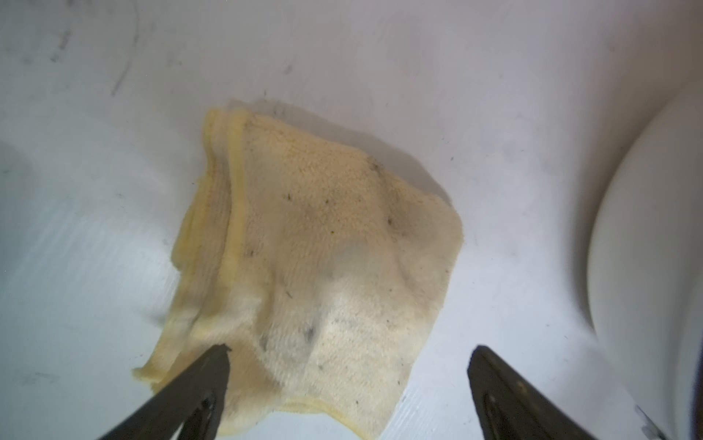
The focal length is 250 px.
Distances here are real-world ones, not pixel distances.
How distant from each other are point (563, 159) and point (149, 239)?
0.881 ft

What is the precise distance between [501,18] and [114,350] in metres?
0.280

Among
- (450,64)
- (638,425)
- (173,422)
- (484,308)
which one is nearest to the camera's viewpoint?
(173,422)

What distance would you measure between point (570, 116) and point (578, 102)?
11 mm

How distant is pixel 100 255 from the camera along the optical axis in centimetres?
11.9

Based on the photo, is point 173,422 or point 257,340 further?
point 257,340

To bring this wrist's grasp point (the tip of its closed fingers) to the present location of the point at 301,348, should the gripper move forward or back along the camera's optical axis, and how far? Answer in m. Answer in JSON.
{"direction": "forward", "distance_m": 0.020}

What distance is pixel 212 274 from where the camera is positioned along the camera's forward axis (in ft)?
0.360

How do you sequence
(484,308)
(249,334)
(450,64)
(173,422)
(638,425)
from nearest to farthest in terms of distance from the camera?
(173,422)
(249,334)
(450,64)
(484,308)
(638,425)

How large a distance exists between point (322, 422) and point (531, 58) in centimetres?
26.8

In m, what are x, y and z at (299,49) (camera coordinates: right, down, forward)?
(-0.026, -0.080, 0.123)

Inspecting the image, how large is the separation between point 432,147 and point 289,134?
0.287 ft

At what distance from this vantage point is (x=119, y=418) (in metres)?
0.137

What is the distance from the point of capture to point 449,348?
0.188 metres

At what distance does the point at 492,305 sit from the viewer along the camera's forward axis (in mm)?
189

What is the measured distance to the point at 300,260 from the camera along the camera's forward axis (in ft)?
0.370

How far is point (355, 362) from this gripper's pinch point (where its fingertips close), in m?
0.045

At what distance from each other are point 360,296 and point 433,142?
0.319 feet

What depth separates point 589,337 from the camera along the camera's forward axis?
227mm

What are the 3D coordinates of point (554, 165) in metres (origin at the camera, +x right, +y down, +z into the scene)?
(0.148, -0.036, 0.178)

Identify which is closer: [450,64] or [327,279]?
[327,279]

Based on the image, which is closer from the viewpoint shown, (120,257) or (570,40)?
(120,257)

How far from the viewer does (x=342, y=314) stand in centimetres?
11.9

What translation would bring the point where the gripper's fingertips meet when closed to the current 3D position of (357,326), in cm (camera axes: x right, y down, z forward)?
(0.3, 0.1, 2.9)

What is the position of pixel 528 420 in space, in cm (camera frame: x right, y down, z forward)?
(4.7, 5.0, 6.4)

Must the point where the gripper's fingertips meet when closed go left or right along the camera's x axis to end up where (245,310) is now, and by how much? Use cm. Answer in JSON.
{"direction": "left", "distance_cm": 4.7}

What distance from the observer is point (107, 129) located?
111mm
